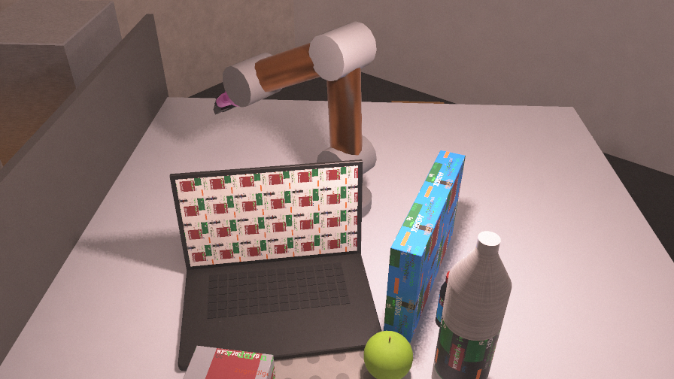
larger camera distance the point at (244, 320) or the bottle at pixel (472, 313) - The point at (244, 320).
farther of the laptop at pixel (274, 260) and the box at pixel (422, 244) - The laptop.
the point at (308, 259) depth value - 114.8 centimetres.
the point at (50, 275) depth (from camera) - 110.0 centimetres.
the point at (338, 80) depth - 110.3 centimetres.
